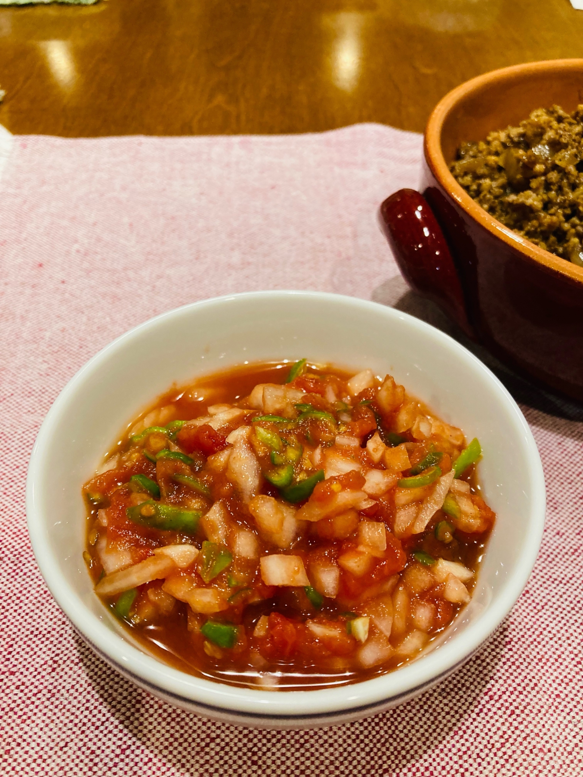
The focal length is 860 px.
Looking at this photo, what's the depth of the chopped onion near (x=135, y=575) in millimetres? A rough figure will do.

Approximately 198 mm.

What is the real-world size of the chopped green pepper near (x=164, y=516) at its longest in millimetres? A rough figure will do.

It comes to about 17 mm.

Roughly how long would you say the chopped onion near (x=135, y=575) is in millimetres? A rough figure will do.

About 19 mm, I think.

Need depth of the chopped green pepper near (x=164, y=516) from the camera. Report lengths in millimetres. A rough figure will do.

Around 205 mm.

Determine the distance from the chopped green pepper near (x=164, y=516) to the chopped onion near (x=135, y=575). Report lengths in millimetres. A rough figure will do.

15 mm or so.

